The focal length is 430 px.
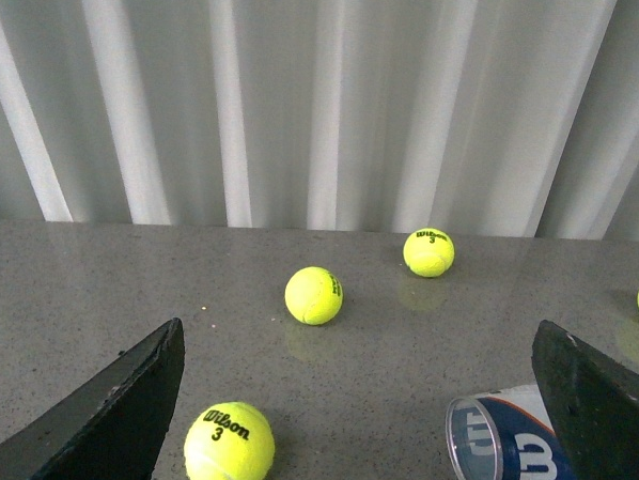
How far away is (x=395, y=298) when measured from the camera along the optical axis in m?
0.561

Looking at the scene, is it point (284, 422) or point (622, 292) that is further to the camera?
point (622, 292)

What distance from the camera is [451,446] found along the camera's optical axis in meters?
0.349

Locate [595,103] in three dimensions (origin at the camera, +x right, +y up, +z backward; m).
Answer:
(0.404, 0.200, -0.626)

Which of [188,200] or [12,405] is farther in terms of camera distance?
[188,200]

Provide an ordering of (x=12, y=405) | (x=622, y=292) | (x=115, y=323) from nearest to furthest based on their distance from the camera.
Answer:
(x=12, y=405)
(x=115, y=323)
(x=622, y=292)

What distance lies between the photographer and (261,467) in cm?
31.5

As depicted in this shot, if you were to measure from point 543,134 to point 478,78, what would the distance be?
0.427 feet

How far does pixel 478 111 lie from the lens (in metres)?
0.632

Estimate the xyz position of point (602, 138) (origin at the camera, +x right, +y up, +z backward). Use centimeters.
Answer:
(42.7, 15.3, -64.6)

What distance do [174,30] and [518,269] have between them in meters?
0.598

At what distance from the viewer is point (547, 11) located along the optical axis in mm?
556

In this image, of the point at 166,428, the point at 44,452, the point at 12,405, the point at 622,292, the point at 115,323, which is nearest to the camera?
the point at 44,452

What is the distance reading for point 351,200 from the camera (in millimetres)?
689

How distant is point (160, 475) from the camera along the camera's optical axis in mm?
339

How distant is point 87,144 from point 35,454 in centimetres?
69.7

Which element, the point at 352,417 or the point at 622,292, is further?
the point at 622,292

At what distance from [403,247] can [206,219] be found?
0.336 m

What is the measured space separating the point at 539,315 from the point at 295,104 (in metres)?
0.440

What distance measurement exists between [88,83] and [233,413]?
522 mm

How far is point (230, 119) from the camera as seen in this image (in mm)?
606

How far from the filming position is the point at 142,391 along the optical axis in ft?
0.257

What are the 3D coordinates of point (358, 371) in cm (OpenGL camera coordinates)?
(4.1, -13.9, -44.7)
